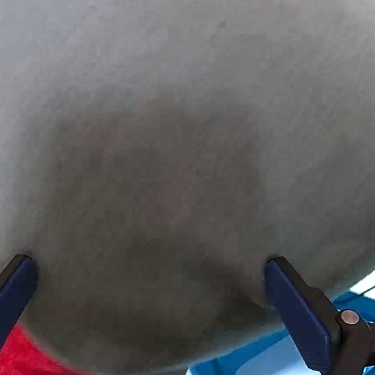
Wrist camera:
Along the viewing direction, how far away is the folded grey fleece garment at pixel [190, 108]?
Approx. 11.2 centimetres.
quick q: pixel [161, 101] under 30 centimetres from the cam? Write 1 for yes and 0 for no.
1
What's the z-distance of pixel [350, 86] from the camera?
Approx. 11.6 centimetres.
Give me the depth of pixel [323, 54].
Approx. 11.8 centimetres.
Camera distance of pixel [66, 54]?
Approx. 11.3 centimetres.
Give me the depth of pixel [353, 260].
Approx. 10.9 centimetres.
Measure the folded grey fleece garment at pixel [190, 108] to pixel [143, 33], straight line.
Approx. 4.7 centimetres.
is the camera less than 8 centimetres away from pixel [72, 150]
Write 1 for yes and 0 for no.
0
